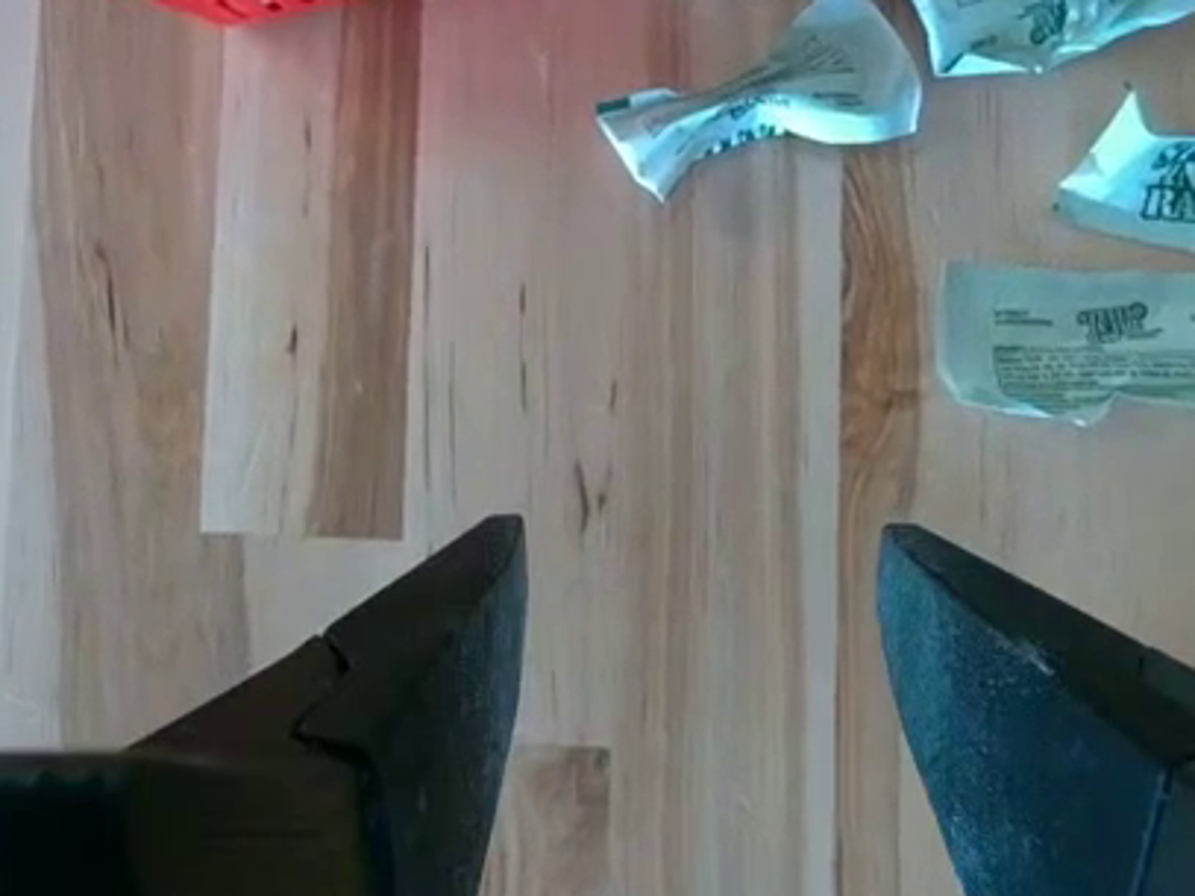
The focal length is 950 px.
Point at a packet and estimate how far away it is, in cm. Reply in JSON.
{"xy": [1070, 342], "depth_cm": 18.3}
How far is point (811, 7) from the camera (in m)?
0.191
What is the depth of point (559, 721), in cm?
18.8
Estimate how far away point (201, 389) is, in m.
0.200
